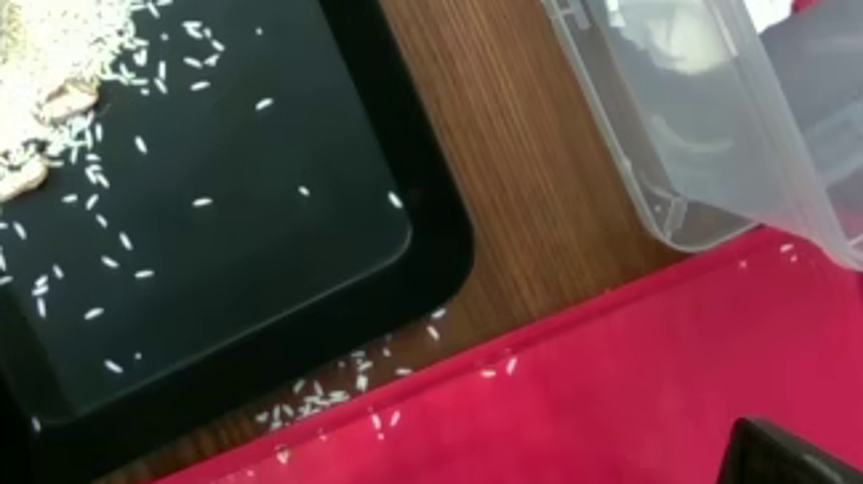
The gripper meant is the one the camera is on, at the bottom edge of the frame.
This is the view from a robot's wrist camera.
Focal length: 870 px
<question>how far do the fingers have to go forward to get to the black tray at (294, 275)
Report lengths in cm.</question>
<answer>21.4</answer>
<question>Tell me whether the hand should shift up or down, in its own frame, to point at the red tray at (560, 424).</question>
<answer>down</answer>
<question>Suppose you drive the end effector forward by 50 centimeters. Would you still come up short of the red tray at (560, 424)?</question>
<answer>nope</answer>
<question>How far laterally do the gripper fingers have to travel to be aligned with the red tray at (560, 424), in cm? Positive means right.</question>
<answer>11.0</answer>
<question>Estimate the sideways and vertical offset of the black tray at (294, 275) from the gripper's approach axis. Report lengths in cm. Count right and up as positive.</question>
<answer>(-0.4, -11.8)</answer>
